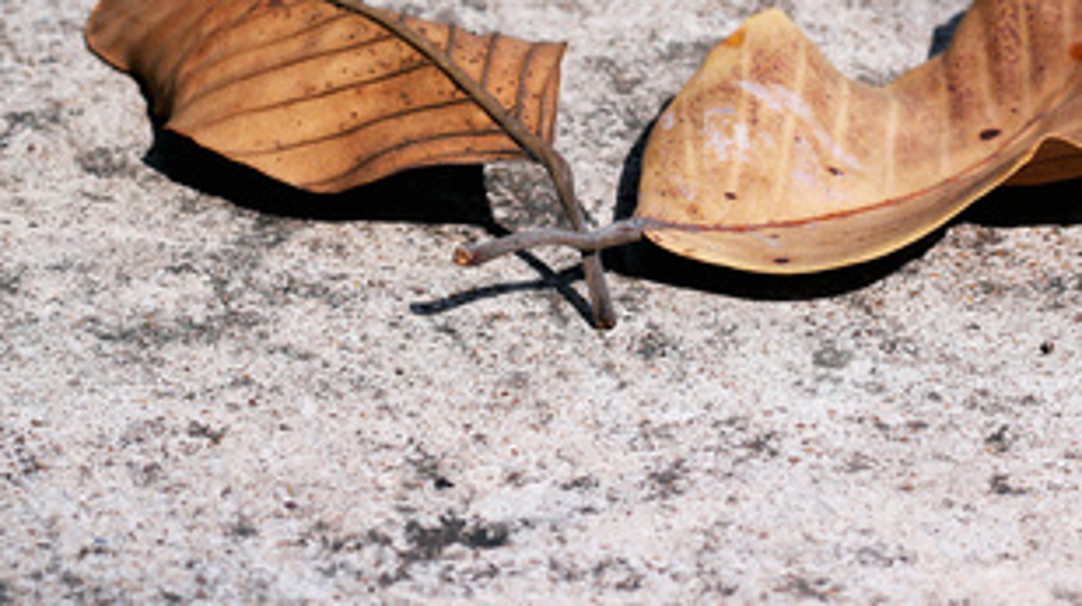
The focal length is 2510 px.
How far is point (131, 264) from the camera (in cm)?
40.1
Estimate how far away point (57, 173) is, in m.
0.420
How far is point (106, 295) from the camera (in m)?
0.394
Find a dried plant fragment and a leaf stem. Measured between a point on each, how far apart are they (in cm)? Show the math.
Dried plant fragment: at (971, 110), depth ~ 41.8 cm
Leaf stem: at (551, 243), depth ~ 38.3 cm
Offset in the image plane ~ 7.0 cm
Depth offset = 41.8 - 38.3 = 3.5 cm
Distance = sqrt(offset in the image plane**2 + depth offset**2) = sqrt(7.0**2 + 3.5**2) = 7.8 cm
